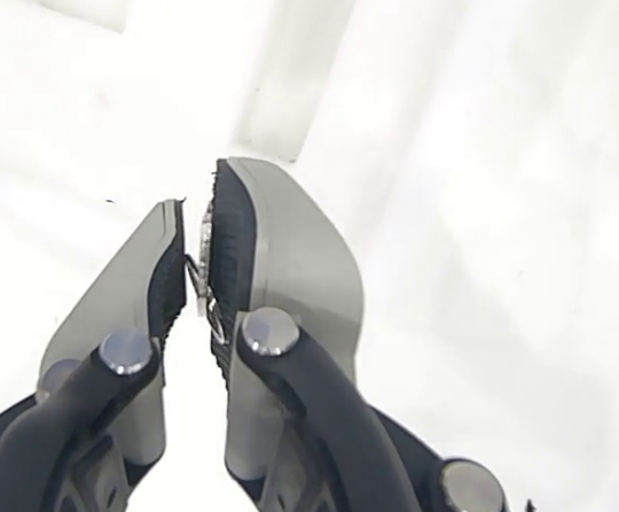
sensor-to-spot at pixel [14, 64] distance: 18.3 cm
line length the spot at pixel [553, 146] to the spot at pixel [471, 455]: 12.7 cm
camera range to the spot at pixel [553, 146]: 20.3 cm
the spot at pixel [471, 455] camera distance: 24.2 cm
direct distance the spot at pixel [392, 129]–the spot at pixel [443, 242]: 5.9 cm
